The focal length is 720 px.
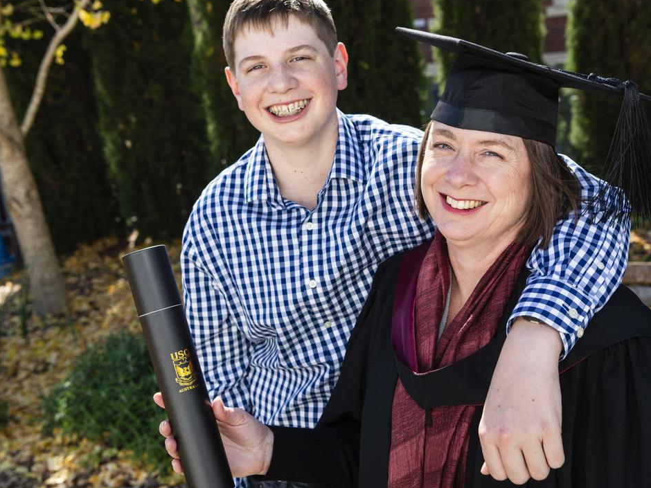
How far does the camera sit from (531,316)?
59.0 inches

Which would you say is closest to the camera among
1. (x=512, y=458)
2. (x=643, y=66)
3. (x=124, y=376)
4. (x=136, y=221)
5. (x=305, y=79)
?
(x=512, y=458)

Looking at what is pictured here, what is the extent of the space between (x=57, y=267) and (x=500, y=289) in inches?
190

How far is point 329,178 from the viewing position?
7.15 ft

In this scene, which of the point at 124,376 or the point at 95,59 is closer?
the point at 124,376

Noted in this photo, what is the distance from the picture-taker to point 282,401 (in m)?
2.22

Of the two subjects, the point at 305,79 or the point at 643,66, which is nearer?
the point at 305,79

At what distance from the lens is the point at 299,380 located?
2.22 m

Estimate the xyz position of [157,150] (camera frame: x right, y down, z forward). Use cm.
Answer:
(-152, -84, 649)

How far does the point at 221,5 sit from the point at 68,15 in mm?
1650

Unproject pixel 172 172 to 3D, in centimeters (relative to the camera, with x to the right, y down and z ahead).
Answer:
(-140, -66, 656)

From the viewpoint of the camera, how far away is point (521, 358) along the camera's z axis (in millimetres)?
1448

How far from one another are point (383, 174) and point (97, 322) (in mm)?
4034

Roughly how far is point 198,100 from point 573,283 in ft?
17.7

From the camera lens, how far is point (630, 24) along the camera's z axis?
17.9 feet

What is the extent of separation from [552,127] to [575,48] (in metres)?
4.40

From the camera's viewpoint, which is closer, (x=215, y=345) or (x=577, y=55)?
(x=215, y=345)

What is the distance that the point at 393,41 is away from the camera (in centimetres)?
565

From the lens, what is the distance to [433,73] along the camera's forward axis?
11.2 m

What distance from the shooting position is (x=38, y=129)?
6692mm

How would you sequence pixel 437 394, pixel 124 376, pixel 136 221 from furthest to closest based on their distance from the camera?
pixel 136 221
pixel 124 376
pixel 437 394

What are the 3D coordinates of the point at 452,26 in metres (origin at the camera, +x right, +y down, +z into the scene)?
(1.01, -1.72, 5.70)

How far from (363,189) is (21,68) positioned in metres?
5.41
